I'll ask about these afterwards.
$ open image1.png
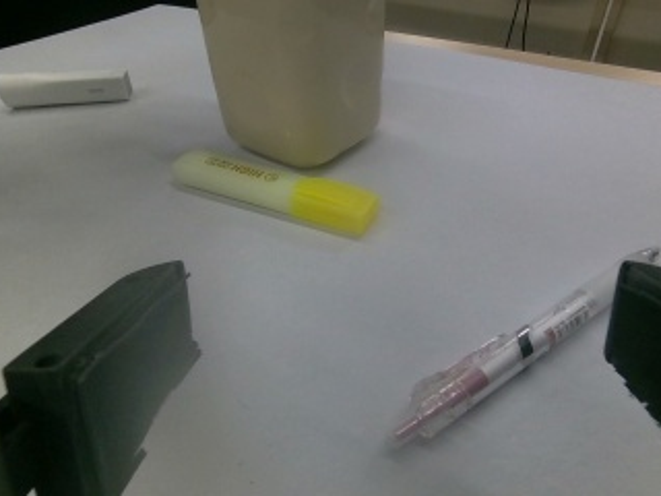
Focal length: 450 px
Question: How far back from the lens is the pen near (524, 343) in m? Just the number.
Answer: 0.155

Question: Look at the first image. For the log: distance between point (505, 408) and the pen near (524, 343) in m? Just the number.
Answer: 0.023

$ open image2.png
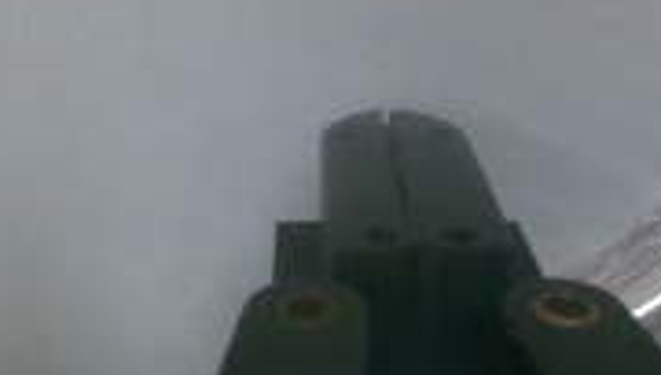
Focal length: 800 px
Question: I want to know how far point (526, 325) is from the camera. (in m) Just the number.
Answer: 0.068

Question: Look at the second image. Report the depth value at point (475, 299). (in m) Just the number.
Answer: 0.076

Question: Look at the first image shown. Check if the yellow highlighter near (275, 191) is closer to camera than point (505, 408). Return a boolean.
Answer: False

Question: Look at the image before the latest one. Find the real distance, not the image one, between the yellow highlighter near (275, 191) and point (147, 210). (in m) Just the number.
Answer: 0.072

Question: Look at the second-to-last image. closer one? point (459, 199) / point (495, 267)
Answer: point (495, 267)

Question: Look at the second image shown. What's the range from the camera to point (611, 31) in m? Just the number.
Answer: 0.122

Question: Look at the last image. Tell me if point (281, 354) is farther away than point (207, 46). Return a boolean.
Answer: False

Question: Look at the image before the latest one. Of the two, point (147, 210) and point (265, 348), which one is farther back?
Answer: point (147, 210)

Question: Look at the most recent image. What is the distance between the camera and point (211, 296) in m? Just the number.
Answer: 0.114

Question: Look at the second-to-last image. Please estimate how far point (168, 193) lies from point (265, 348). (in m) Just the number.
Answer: 0.128

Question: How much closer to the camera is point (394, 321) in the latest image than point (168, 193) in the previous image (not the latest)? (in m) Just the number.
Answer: 0.180

